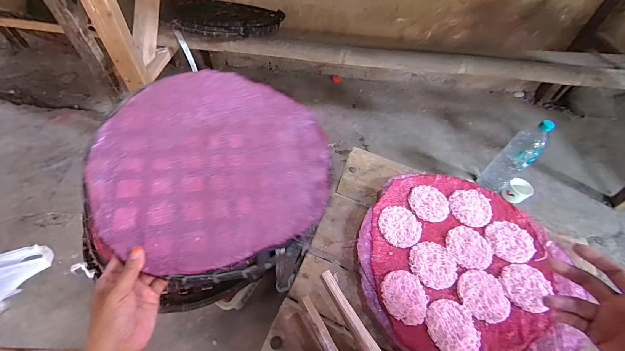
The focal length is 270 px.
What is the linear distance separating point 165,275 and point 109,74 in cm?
85.2

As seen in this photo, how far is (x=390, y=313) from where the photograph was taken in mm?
422

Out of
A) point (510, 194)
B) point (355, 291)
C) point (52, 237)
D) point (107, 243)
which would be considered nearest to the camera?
point (107, 243)

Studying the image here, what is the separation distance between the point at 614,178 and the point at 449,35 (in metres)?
0.89

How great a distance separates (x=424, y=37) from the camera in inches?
48.94

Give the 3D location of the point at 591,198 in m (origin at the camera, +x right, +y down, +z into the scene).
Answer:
(1.048, 0.087, 1.022)

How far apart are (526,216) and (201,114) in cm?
64.5

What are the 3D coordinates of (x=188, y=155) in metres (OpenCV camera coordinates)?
(-0.197, -0.031, 0.432)

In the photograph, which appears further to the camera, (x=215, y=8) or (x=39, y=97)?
(x=39, y=97)

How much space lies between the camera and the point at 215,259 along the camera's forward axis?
361 millimetres

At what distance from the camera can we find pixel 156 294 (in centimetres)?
35.4

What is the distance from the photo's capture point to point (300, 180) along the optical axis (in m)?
0.44

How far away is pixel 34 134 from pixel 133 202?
3.643ft

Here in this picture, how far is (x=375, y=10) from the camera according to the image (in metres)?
1.20

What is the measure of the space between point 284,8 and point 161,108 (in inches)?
39.00

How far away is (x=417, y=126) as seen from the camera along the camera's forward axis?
125.7 cm

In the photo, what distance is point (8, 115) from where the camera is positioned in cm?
112.6

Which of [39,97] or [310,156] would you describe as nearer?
[310,156]

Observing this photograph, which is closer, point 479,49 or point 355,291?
point 355,291

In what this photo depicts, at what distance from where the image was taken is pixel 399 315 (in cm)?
41.5

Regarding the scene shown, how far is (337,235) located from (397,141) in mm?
740

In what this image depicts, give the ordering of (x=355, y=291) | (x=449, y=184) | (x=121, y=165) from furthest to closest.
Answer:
(x=449, y=184), (x=355, y=291), (x=121, y=165)

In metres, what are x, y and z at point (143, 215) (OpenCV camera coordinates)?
(-0.233, 0.056, 0.375)
